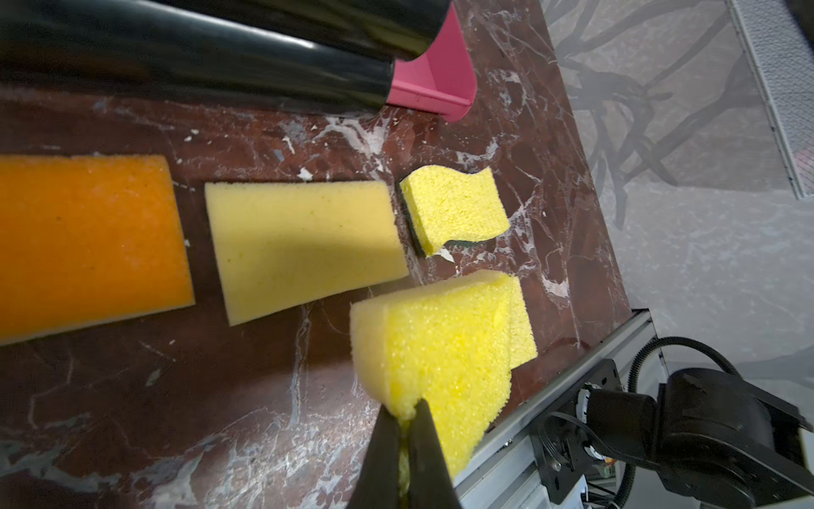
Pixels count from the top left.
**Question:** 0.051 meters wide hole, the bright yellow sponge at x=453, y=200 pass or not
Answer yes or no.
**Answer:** no

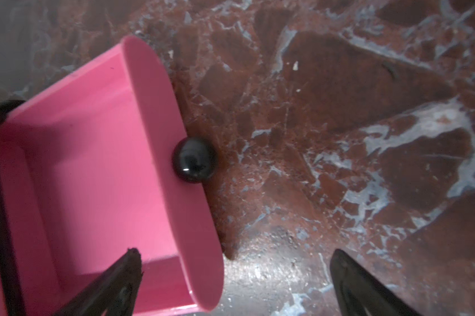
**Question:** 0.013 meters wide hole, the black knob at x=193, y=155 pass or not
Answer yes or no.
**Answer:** no

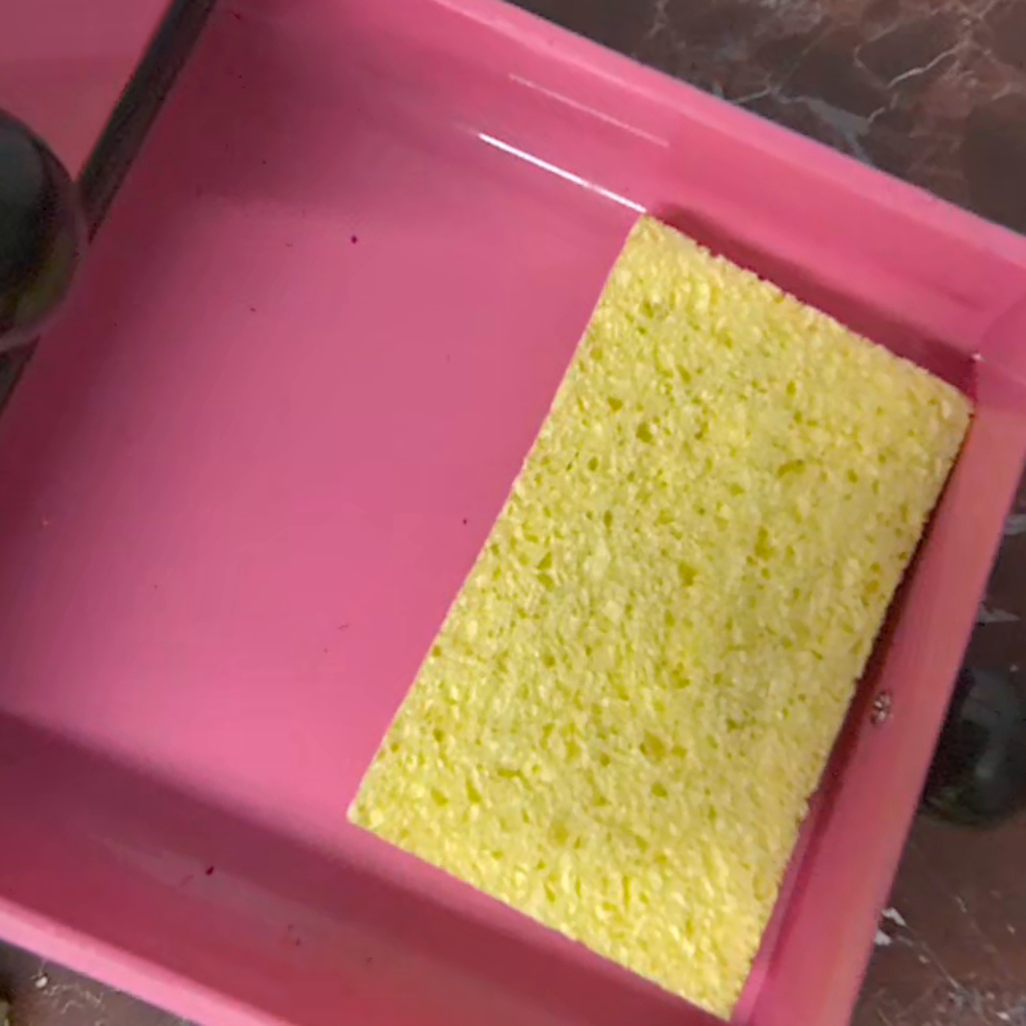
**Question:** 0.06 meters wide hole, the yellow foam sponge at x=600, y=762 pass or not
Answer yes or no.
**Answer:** no

